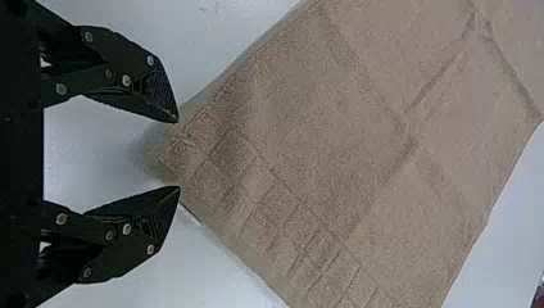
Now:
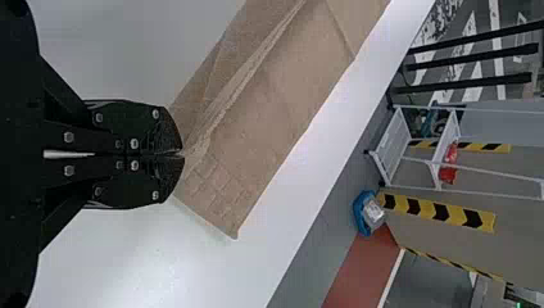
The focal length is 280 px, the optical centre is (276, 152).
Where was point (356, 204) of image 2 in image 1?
hidden
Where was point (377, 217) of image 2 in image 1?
out of view
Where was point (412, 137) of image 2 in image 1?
out of view
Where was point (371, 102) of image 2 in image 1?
out of view
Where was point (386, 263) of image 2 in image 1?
out of view
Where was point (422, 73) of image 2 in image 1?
out of view
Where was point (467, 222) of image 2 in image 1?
out of view
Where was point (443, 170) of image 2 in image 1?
out of view
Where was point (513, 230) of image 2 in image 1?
out of view
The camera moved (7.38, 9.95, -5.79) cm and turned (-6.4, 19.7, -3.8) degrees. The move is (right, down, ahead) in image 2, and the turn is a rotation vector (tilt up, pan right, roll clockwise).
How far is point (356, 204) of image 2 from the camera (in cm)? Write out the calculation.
In image 1: hidden, so can't triangulate
Depth ≈ 206.6 cm
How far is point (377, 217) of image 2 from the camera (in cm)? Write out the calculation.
In image 1: out of view, so can't triangulate
Depth ≈ 205.5 cm
